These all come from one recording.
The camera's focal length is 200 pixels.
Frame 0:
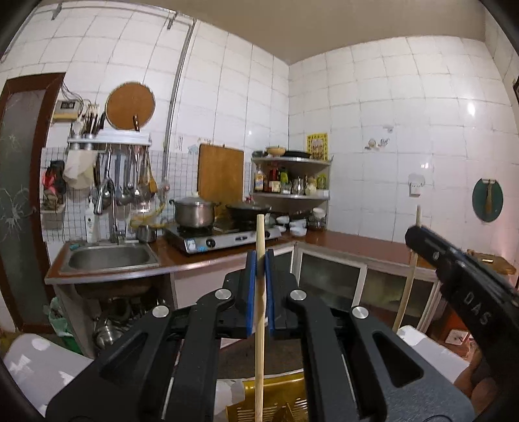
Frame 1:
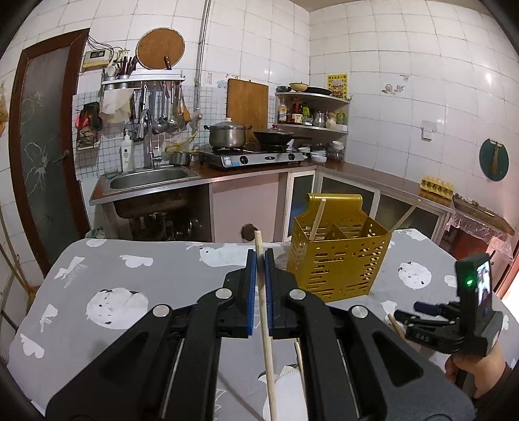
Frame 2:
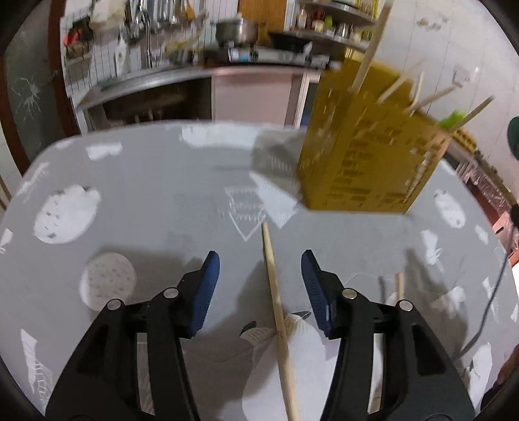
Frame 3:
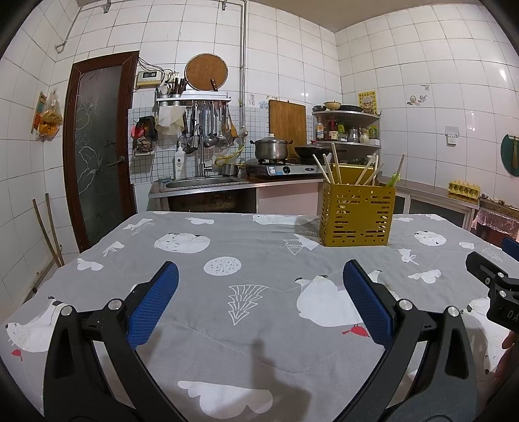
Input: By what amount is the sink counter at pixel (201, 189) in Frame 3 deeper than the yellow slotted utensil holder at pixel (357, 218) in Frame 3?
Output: 26 inches
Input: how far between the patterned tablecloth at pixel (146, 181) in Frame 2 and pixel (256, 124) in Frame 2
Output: 8 inches
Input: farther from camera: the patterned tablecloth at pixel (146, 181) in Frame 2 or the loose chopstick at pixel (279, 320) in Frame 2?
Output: the patterned tablecloth
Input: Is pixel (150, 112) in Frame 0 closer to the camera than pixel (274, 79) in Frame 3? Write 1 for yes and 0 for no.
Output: 1
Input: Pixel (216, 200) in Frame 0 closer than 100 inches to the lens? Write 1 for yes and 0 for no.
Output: 1
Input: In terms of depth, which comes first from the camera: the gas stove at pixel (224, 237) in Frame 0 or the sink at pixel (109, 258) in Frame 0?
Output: the sink
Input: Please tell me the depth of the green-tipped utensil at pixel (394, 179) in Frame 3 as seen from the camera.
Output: 13 inches
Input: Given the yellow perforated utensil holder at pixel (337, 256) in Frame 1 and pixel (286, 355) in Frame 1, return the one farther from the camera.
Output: the yellow perforated utensil holder at pixel (337, 256) in Frame 1
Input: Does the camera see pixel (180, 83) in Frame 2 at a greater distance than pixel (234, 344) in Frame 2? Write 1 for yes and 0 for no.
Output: 1
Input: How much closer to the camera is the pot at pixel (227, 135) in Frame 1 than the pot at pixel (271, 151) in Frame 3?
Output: 8 inches
